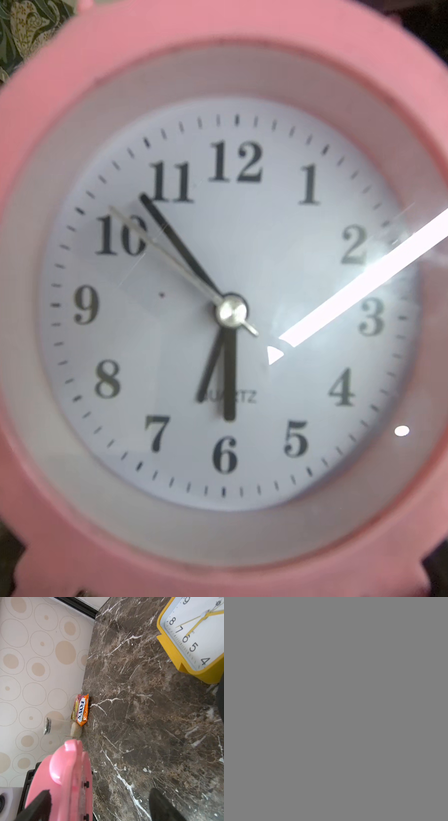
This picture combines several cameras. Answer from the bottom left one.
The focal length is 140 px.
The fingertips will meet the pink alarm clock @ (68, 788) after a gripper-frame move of 2.1 centimeters left, 1.1 centimeters up and 0.3 centimeters back.
